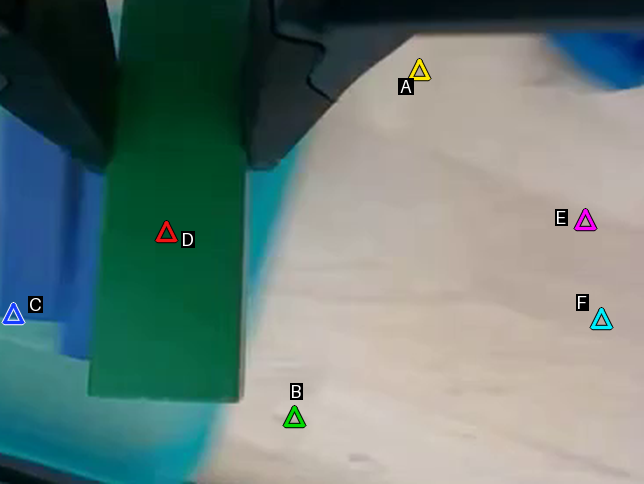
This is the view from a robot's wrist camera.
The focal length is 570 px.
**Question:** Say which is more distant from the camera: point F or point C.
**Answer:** That's point F.

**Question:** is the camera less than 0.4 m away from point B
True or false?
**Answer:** true

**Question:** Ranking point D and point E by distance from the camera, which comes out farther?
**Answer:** Point E is further.

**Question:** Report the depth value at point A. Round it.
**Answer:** It's about 0.22 m away.

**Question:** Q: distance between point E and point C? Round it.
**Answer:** My estimate is 0.22 m.

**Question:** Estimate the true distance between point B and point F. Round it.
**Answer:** It comes to 0.13 m.

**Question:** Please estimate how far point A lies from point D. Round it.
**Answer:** ~0.15 m

